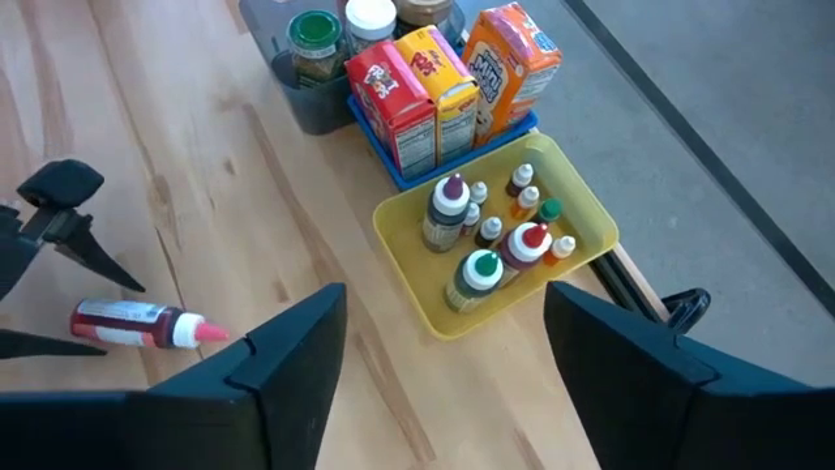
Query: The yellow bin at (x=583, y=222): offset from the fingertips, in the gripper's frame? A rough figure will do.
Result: right by 0.15 meters / down by 0.07 meters / forward by 0.28 meters
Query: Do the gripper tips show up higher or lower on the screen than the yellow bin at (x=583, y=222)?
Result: lower
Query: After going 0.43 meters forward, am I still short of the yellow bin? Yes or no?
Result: no
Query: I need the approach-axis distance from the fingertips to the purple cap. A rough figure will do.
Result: 0.22 meters
